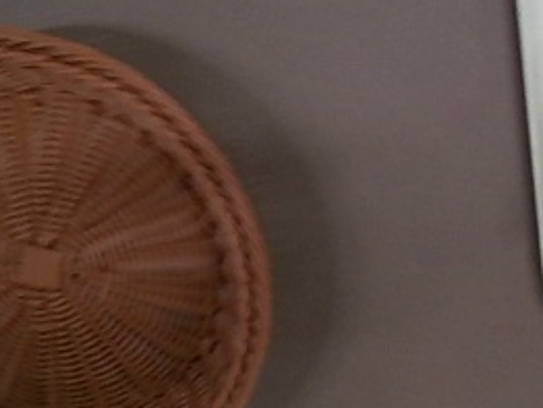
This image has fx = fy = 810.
Straight-line distance, the surface at column 322, row 96 to the surface at column 324, row 3: 5.4 centimetres.
The surface at column 104, row 330 and the surface at column 25, row 65 are 17.2 centimetres apart.
Measured in 3D, the distance from the surface at column 121, row 164 to the surface at column 328, row 210 is 12.7 centimetres.
By my estimate, the surface at column 121, row 299 is 52.1 centimetres from the camera.
From where the picture was taken, the surface at column 324, row 3 is about 46.9 centimetres away.
